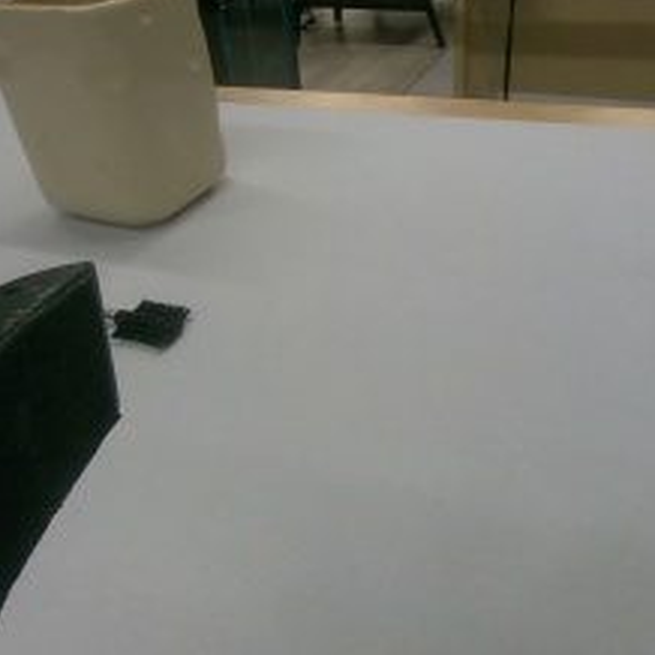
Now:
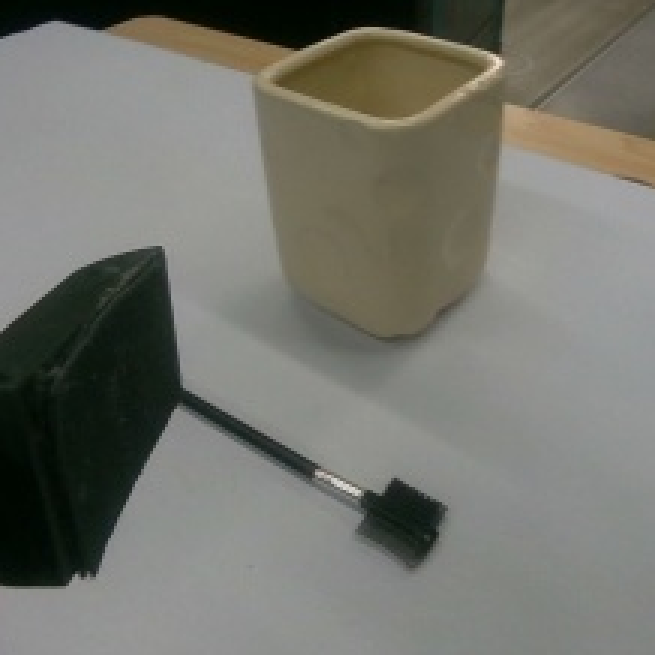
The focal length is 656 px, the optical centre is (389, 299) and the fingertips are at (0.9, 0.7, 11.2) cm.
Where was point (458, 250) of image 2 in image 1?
[187, 138]
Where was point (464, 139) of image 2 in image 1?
[166, 34]
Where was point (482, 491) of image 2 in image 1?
[224, 297]
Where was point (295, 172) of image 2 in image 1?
[26, 79]
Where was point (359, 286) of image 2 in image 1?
[104, 177]
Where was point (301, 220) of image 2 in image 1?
[44, 128]
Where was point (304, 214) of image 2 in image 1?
[44, 120]
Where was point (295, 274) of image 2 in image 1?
[54, 193]
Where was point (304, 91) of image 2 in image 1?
[20, 3]
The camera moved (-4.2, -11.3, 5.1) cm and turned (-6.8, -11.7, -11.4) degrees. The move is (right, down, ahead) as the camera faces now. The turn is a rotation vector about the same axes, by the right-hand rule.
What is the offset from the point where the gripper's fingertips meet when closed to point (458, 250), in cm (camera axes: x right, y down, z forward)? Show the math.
In image 1: (187, 138)
Lens distortion: small
With the camera's turn undone = (187, 138) rotated by (6.8, 11.7, 11.4) degrees = (364, 36)
Disparity in y = 36 − 250 = -214 px
Pixels from centre = 36 − 299 = -263 px
Depth = (focal length × move down − pixels from centre × move ahead) / disparity = (656 × (-11.3) − (-263) × 5.1) / (-214) = (-7412.8 − (-1341.3)) / (-214) = -6071.5 / (-214) = 28.4 cm
Right of the camera = (x − centre x) × depth / focal length = (458 − 389) × 28.4 / 656 = 3.0 cm
Down from the camera = (y − centre y) × depth / focal length = (250 − 299) × 28.4 / 656 = -2.1 cm
Offset = (right, down, depth) − fingertips = (3.0, -2.1, 28.4) − (0.9, 0.7, 11.2) = (2.1, -2.8, 17.2) cm
Between the fingers? no
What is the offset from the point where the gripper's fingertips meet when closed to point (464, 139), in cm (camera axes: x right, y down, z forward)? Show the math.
In image 1: (166, 34)
Lens distortion: small
With the camera's turn undone = (166, 34) rotated by (6.8, 11.7, 11.4) degrees = (363, -76)
Disparity in y = -76 − 139 = -215 px
Pixels from centre = -76 − 299 = -375 px
Depth = (focal length × move down − pixels from centre × move ahead) / disparity = (656 × (-11.3) − (-375) × 5.1) / (-215) = (-7412.8 − (-1912.5)) / (-215) = -5500.3 / (-215) = 25.6 cm
Right of the camera = (x − centre x) × depth / focal length = (464 − 389) × 25.6 / 656 = 2.9 cm
Down from the camera = (y − centre y) × depth / focal length = (139 − 299) × 25.6 / 656 = -6.2 cm
Offset = (right, down, depth) − fingertips = (2.9, -6.2, 25.6) − (0.9, 0.7, 11.2) = (2.0, -6.9, 14.4) cm
Between the fingers? no
